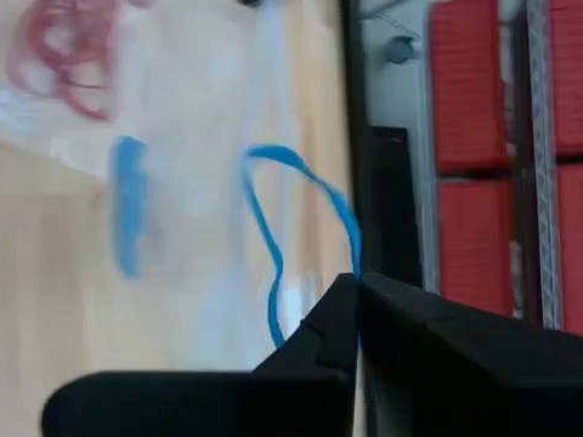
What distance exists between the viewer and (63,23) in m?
0.250

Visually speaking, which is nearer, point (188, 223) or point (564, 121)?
point (188, 223)

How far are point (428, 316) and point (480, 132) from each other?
128.0cm

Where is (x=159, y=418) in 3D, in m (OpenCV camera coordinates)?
(-0.012, 0.019, 0.037)

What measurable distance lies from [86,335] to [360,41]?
1.250 feet

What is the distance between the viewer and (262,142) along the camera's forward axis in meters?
0.355

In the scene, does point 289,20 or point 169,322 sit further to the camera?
point 289,20

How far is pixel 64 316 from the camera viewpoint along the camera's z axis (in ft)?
0.801

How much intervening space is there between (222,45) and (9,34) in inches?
5.81

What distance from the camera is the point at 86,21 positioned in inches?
10.21

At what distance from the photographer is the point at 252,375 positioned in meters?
0.036

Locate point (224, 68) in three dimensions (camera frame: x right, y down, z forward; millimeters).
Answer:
(-55, -124, 330)

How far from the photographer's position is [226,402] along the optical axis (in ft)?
0.117

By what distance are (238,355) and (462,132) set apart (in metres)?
1.117

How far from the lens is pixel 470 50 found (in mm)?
1184

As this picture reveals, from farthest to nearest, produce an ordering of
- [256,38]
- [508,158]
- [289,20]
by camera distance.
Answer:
1. [508,158]
2. [289,20]
3. [256,38]

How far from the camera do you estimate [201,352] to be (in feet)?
0.994

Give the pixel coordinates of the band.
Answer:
(290, 219)
